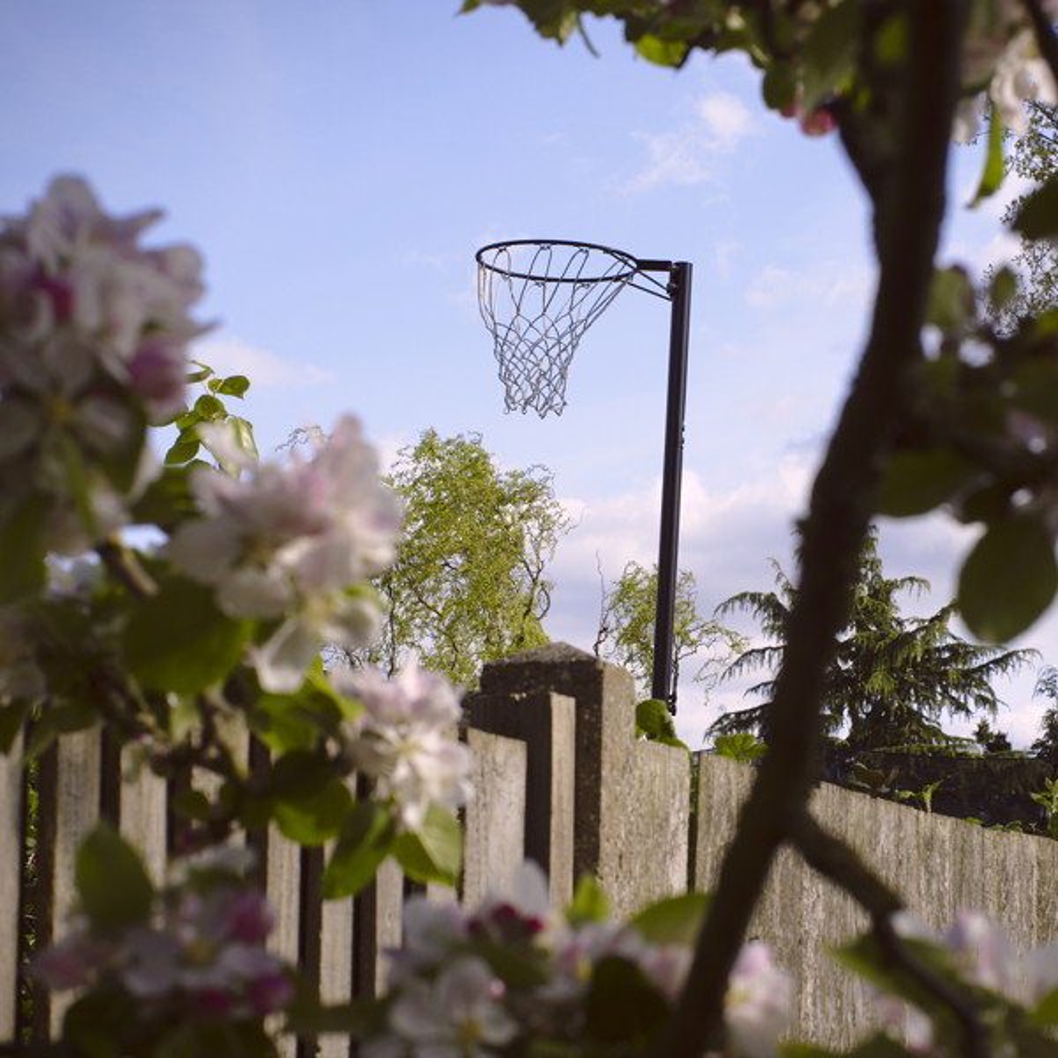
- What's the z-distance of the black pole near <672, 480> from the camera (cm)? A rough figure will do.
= 495
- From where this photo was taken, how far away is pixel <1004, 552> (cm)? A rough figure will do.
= 160
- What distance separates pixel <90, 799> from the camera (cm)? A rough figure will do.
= 224
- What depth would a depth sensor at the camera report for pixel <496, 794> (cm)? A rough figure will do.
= 253
